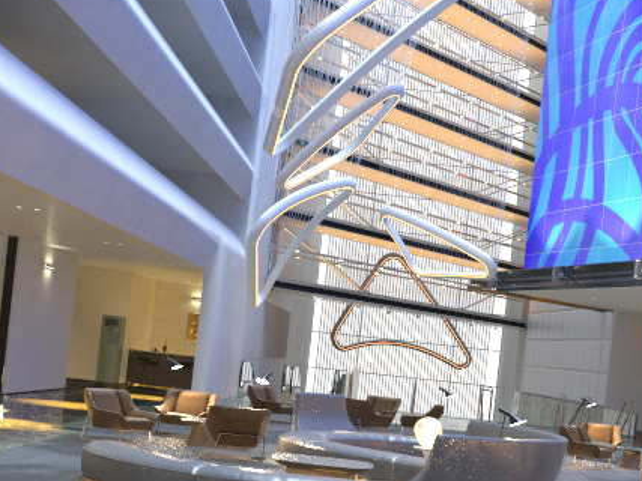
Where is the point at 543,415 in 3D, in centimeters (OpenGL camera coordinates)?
(956, -751, -5646)

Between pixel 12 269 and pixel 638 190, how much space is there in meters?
17.1

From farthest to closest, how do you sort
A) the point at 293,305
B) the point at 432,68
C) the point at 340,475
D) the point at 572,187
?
the point at 293,305 → the point at 432,68 → the point at 572,187 → the point at 340,475

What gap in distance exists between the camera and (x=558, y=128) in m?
42.5

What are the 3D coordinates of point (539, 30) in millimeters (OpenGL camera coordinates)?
(10093, 9654, -62041)

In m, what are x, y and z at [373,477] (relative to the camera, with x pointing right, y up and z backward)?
(0.69, -3.11, -17.33)

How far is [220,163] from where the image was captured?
34.9 meters

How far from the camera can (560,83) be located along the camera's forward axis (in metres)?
42.9

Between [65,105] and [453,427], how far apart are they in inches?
736

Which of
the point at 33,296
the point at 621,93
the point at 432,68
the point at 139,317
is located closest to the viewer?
the point at 33,296

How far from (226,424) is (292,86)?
10.5 m

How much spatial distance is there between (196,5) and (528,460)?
17720mm

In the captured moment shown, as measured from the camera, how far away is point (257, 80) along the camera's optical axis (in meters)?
39.3

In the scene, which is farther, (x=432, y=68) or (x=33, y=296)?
(x=432, y=68)

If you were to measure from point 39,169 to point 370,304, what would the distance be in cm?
3466

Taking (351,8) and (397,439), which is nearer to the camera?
(397,439)

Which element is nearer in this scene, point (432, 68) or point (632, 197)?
point (632, 197)

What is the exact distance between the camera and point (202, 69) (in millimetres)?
38373

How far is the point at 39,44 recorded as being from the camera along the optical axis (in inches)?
992

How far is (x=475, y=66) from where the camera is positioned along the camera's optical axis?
2271 inches

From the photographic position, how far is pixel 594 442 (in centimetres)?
2541

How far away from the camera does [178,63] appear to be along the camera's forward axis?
27331mm

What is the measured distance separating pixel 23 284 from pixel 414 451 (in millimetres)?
11855
